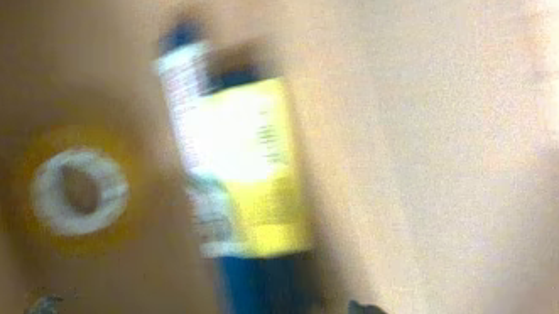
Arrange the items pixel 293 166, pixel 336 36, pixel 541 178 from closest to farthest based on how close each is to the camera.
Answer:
pixel 336 36, pixel 541 178, pixel 293 166

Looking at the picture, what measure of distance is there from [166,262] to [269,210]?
5.7 cm

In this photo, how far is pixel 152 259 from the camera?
25.3cm

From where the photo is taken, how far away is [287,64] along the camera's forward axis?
222mm

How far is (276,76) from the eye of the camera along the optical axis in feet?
0.793

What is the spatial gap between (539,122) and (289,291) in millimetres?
124

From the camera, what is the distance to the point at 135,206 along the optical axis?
24.7 cm

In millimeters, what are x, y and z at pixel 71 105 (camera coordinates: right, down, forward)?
(-93, -23, 235)

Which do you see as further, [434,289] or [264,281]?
[264,281]

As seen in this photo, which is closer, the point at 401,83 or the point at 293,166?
the point at 401,83

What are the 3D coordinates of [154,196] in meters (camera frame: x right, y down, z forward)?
(-0.058, 0.018, 0.249)

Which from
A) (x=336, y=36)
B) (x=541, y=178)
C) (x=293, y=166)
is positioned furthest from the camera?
(x=293, y=166)

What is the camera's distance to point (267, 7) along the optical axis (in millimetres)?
218

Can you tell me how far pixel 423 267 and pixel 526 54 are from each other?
96 mm

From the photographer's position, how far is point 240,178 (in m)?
0.239

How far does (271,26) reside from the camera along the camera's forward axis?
22.3 centimetres

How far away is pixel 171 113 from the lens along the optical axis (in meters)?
0.244

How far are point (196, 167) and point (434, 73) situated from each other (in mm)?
113

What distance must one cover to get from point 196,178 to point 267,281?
5.6cm

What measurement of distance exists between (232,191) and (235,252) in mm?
29

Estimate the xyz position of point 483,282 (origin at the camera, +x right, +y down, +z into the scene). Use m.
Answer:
(0.067, 0.041, 0.194)

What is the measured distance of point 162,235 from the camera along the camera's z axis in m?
0.252

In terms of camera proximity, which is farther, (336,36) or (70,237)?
(70,237)
